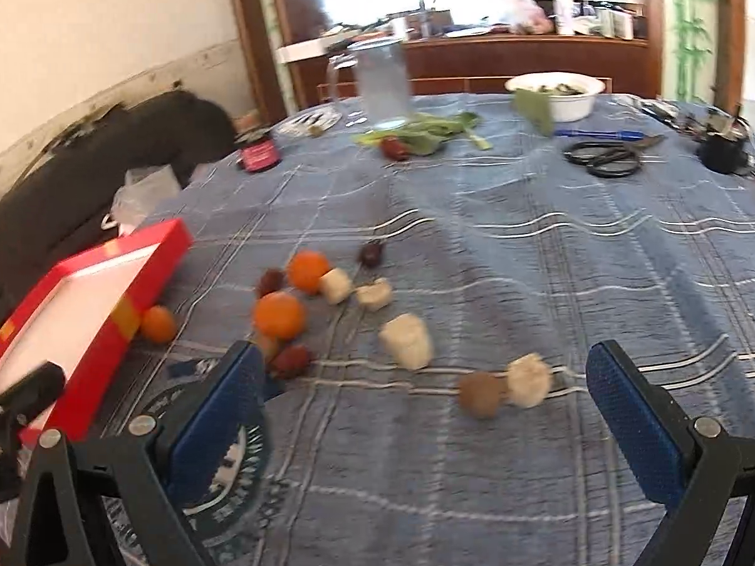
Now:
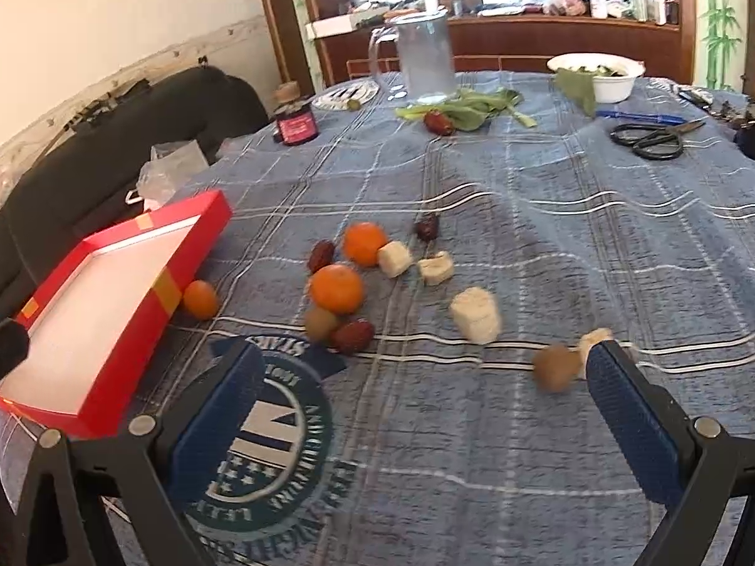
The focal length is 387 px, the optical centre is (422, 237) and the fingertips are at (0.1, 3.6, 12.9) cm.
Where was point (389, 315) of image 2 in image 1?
[328, 341]
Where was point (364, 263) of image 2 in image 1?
[308, 290]
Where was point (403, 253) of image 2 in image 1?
[343, 280]
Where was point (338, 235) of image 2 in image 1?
[287, 262]
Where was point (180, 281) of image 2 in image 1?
[139, 307]
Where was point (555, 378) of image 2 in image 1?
[480, 404]
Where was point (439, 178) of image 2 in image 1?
[387, 205]
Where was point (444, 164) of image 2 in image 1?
[392, 190]
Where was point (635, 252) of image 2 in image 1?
[578, 273]
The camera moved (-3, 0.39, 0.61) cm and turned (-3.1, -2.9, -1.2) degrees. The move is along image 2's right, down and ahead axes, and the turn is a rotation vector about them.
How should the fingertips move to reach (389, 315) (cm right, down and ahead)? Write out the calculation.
Same point in image 1: (328, 341)
Lens distortion: too large to triangulate
Depth by eye: about 24.5 cm
Right of the camera: about -2.1 cm
Down from the camera: about 5.1 cm
Offset = (right, down, depth) - fingertips = (-2.1, 5.1, 24.5) - (0.1, 3.6, 12.9) = (-2.2, 1.5, 11.6) cm
Between the fingers? no
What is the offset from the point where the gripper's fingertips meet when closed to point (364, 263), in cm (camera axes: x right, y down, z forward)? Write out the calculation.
Same point in image 1: (308, 290)
Lens distortion: too large to triangulate
Depth by eye: about 27.6 cm
Right of the camera = (x - centre x) * depth / focal length = (364 - 422) * 27.6 / 387 = -4.1 cm
Down from the camera = (y - centre y) * depth / focal length = (263 - 237) * 27.6 / 387 = 1.9 cm
Offset = (right, down, depth) - fingertips = (-4.1, 1.9, 27.6) - (0.1, 3.6, 12.9) = (-4.2, -1.7, 14.7) cm
Between the fingers? no
